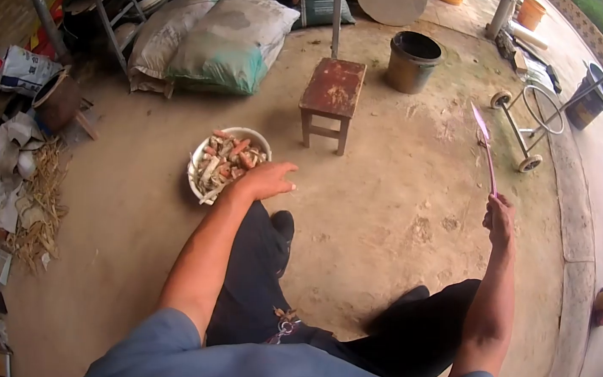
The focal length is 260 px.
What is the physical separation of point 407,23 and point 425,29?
14.3 cm

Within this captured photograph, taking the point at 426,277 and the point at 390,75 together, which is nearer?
the point at 426,277

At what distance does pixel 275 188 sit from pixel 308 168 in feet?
1.919

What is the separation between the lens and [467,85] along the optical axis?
1.271 m

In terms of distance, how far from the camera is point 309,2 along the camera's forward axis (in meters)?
1.309

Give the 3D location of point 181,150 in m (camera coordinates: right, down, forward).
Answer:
(-0.595, -0.177, 1.190)

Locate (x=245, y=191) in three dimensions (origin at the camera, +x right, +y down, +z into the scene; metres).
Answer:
(-0.099, 0.006, 0.459)

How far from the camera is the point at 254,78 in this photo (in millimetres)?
1089

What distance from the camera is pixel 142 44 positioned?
114.8 centimetres

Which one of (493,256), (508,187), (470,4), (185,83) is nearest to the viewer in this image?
(493,256)

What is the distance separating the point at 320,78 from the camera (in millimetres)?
925

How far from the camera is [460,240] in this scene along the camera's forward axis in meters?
0.950

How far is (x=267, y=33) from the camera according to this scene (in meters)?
1.121

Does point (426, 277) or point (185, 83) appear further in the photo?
point (185, 83)

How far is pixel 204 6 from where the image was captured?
1.238 metres

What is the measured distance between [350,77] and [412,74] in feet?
1.301

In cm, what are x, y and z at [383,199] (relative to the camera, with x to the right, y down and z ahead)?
(33.4, 4.7, 103.3)

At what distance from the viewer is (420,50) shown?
104.9 cm

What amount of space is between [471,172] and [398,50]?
68.2 centimetres

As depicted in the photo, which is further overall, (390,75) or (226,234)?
(390,75)

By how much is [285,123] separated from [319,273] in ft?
2.249

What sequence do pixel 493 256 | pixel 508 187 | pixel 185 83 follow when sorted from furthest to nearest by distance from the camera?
pixel 185 83, pixel 508 187, pixel 493 256

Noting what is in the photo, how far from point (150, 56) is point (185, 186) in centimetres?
78.2
